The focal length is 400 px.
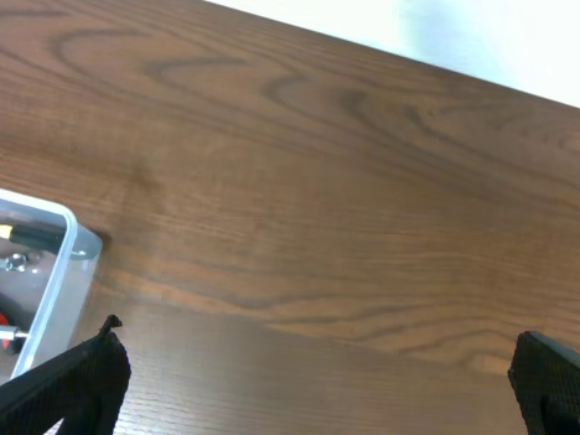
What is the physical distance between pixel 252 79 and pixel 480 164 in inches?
11.50

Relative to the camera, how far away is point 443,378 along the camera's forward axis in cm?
41.8

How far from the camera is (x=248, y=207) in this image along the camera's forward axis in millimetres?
442

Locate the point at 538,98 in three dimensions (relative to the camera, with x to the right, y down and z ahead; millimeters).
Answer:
(325, -156, 502)

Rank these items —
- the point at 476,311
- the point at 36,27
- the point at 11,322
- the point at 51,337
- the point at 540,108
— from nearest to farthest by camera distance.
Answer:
1. the point at 51,337
2. the point at 11,322
3. the point at 476,311
4. the point at 36,27
5. the point at 540,108

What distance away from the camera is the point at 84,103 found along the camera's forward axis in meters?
0.452

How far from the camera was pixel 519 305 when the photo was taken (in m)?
0.442

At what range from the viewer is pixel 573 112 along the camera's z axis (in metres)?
0.503

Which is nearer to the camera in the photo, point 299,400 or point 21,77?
point 299,400

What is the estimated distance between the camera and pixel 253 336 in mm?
413

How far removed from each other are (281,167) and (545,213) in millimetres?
325

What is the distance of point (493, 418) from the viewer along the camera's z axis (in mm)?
413

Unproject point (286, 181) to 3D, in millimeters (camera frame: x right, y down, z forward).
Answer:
(-3, -40, 451)

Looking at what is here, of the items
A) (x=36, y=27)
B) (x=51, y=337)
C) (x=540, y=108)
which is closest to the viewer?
(x=51, y=337)

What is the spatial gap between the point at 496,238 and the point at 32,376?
0.480m

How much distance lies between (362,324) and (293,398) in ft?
0.337

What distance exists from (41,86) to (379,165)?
38.4 cm

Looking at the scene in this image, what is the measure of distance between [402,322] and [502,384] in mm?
130

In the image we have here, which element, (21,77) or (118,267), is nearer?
(118,267)

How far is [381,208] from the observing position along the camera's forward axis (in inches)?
17.84

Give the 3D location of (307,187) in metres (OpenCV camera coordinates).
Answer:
(0.021, -0.033, 0.452)

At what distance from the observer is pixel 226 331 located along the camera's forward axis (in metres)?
0.412

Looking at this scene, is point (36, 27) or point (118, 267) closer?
point (118, 267)
